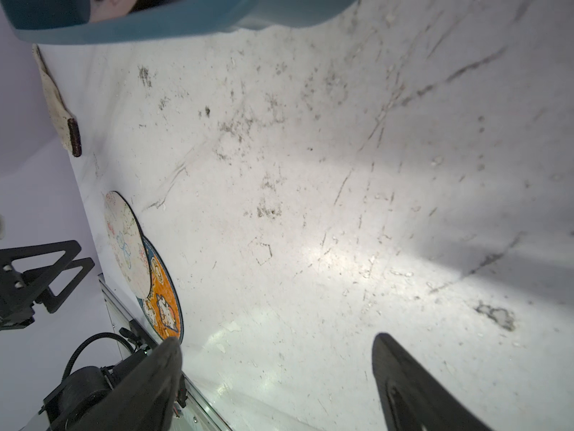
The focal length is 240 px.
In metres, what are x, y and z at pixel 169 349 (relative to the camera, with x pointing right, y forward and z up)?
(-0.043, 0.087, -0.046)

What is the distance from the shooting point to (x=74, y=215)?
54.6cm

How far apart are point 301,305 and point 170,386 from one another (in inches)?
4.18

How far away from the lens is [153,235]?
1.023ft

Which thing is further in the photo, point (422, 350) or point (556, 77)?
point (422, 350)

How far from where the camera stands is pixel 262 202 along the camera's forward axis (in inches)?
6.88

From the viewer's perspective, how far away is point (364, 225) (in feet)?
0.436

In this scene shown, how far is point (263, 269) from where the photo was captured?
0.193m

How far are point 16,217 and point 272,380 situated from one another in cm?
62.3

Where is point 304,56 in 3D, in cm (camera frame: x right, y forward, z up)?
(0.9, 12.7, 7.8)

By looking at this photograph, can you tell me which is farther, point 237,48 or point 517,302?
point 237,48

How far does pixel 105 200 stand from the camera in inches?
15.58

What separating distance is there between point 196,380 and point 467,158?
16.42 inches

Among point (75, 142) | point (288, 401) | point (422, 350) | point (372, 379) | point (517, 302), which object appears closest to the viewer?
point (517, 302)

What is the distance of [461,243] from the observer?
4.29 inches

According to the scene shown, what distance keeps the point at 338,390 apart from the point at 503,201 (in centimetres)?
15.5

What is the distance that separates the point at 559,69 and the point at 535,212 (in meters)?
0.044

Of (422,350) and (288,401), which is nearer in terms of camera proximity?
(422,350)

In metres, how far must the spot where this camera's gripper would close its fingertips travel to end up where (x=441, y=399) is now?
0.054

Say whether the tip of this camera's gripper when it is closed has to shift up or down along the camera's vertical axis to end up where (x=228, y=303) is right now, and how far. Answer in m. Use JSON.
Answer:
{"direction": "down", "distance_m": 0.033}

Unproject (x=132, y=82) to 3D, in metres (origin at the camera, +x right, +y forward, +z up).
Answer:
(-0.162, 0.241, 0.129)

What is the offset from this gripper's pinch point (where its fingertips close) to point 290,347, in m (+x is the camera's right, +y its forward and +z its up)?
(0.007, 0.103, -0.051)

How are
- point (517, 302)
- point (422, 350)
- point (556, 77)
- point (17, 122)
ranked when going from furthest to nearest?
point (17, 122), point (422, 350), point (517, 302), point (556, 77)

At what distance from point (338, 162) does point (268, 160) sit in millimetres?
50

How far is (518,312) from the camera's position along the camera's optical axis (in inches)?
4.09

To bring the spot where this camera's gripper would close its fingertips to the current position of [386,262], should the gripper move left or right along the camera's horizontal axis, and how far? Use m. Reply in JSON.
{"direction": "right", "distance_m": 0.057}

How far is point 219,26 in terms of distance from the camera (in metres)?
0.064
